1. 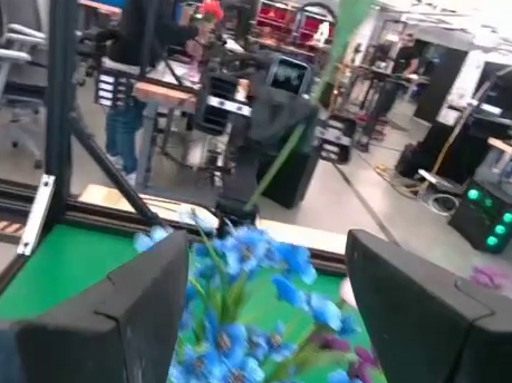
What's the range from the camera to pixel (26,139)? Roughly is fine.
8 ft.
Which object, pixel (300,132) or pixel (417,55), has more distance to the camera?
Pixel (417,55).
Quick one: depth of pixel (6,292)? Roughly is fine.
2 ft.
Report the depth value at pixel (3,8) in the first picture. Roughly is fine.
8 ft.
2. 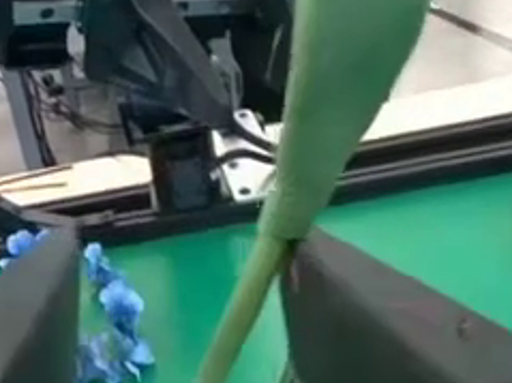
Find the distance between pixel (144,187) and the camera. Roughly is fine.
2 ft.
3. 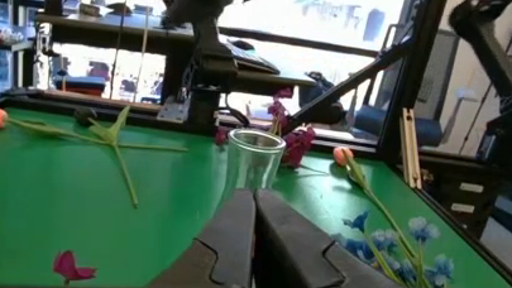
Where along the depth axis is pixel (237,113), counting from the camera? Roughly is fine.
3 ft.
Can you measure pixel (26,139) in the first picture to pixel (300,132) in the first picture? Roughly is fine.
9 ft.
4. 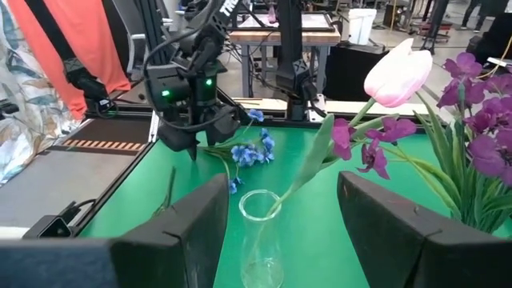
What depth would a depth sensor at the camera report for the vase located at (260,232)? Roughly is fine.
1 ft.
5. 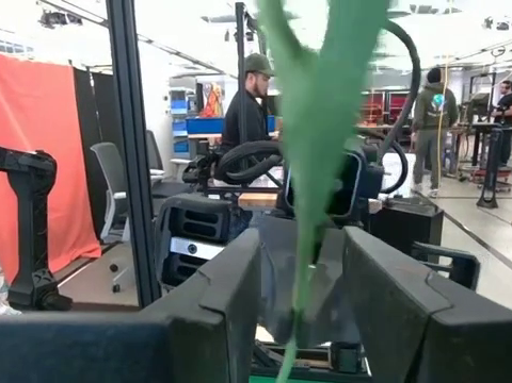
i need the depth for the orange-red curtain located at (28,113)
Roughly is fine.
9 ft.
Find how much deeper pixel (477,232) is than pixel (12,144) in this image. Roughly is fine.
3 ft.
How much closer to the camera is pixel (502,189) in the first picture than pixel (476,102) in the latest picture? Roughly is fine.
5 ft.
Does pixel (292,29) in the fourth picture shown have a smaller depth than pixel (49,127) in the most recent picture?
Yes.
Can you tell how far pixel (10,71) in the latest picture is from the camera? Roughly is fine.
9 ft.
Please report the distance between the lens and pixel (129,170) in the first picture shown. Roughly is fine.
8 ft.
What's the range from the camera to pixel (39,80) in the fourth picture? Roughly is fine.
7 ft.
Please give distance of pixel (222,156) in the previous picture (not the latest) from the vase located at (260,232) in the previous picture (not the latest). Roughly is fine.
1 ft.
